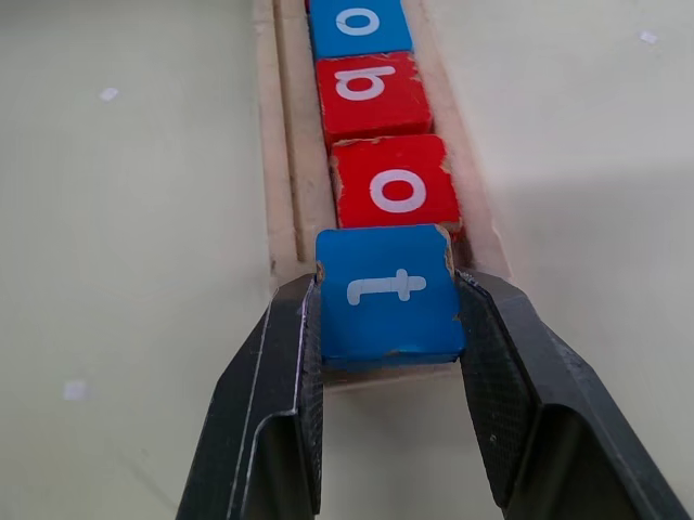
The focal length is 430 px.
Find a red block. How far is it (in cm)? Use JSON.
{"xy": [372, 94], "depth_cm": 12.9}
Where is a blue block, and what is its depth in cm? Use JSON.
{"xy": [388, 295], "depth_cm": 9.3}
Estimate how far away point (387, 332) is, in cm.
8.9
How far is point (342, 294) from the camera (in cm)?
9.4
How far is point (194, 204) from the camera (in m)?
0.127
